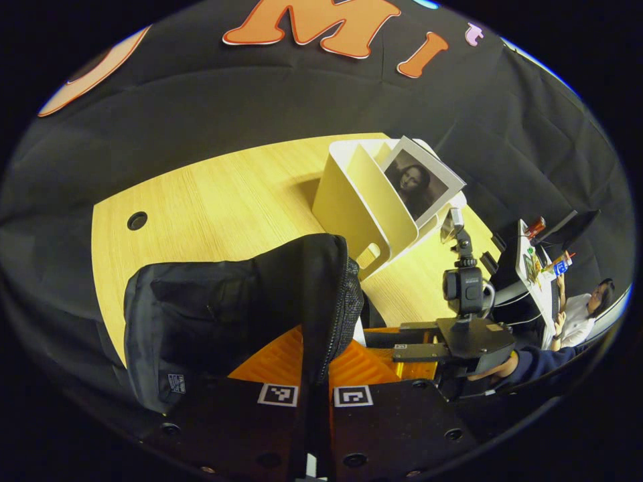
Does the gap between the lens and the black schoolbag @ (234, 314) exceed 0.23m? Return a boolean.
true
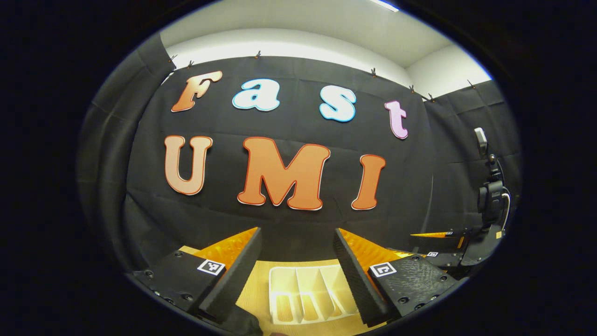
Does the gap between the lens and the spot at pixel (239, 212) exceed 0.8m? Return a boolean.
false
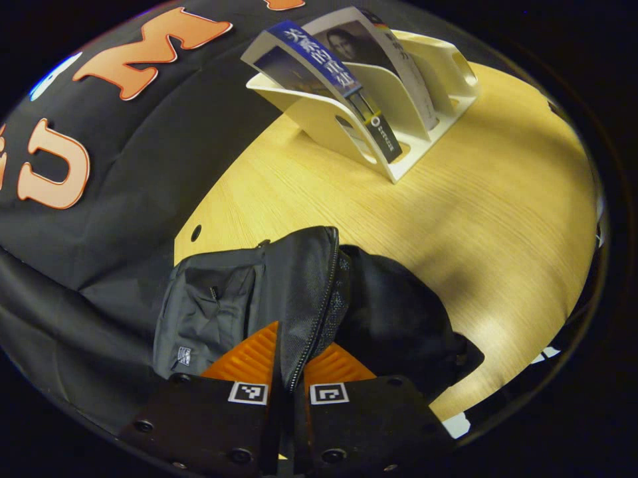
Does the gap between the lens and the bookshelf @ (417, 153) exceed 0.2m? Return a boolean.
true
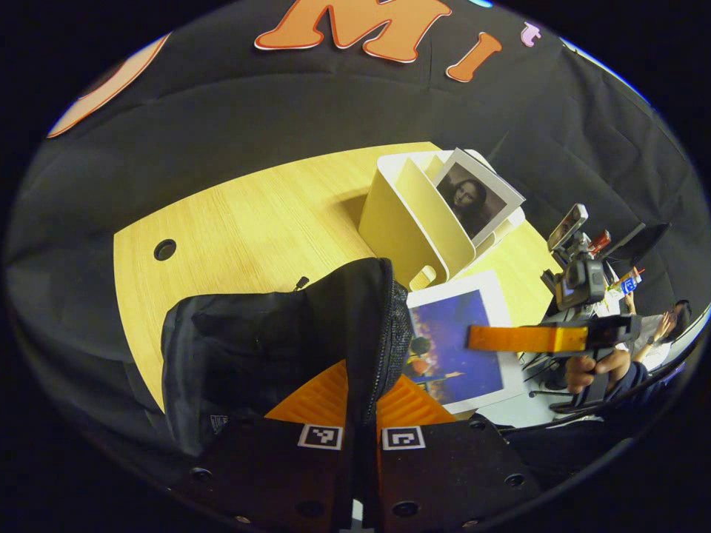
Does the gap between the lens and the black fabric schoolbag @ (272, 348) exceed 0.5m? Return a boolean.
false
